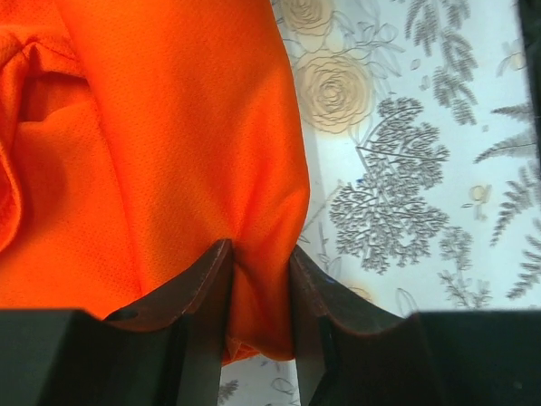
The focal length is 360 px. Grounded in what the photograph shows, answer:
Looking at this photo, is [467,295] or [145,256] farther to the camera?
[467,295]

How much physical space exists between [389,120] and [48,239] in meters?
0.159

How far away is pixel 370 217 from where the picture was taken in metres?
0.171

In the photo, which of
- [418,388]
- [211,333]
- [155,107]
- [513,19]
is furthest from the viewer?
[513,19]

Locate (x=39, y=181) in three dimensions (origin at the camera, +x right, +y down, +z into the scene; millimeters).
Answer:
(-90, -8, 135)

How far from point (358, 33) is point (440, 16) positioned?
0.150ft

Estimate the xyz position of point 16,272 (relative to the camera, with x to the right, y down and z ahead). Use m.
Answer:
(-0.098, 0.027, 0.133)

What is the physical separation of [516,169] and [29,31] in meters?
0.231

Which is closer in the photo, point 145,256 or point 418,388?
point 418,388

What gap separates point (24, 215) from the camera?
133 millimetres

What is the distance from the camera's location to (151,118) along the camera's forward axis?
0.123 meters

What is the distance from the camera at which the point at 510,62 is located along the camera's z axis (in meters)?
0.187

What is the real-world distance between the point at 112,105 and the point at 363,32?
4.80 inches

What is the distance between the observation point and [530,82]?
0.619 feet

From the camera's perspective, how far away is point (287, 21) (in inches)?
6.55

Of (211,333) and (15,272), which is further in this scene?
(15,272)

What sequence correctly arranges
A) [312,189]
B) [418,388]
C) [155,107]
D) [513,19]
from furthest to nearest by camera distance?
[513,19], [312,189], [155,107], [418,388]

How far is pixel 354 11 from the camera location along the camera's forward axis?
17.2 centimetres

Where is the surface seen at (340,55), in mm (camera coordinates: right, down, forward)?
(33, -70, 171)

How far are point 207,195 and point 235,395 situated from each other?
94 millimetres

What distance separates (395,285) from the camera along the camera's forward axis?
0.567ft

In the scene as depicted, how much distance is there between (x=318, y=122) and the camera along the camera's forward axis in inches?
6.61

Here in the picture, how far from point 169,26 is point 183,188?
57mm
